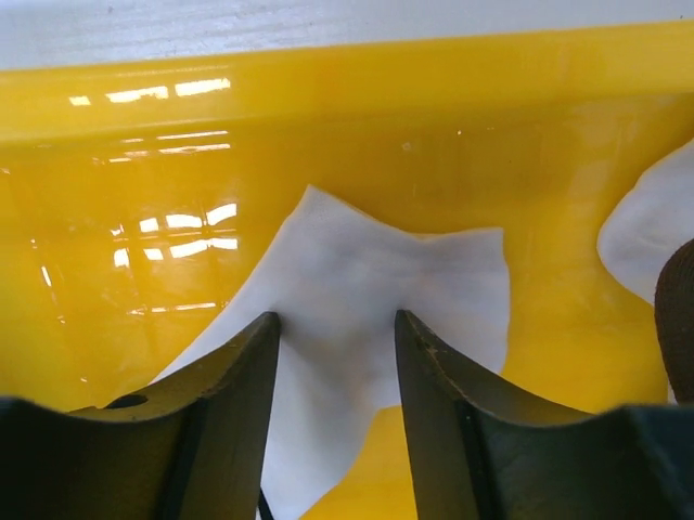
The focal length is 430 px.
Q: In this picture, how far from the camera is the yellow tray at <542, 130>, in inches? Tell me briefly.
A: The distance between the lens and the yellow tray at <542, 130> is 5.2 inches.
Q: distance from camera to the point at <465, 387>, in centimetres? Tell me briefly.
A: Looking through the camera, the point at <465, 387> is about 8.4 centimetres away.
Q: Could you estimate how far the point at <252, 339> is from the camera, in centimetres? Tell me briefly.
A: Along the camera's viewing axis, the point at <252, 339> is 11.4 centimetres out.
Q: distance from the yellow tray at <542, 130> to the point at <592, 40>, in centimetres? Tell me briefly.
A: The Euclidean distance from the yellow tray at <542, 130> to the point at <592, 40> measures 2.8 centimetres.
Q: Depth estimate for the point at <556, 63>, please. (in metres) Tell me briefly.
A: The range from the camera to the point at <556, 63> is 0.125 metres.
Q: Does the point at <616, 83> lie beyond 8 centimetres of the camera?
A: Yes
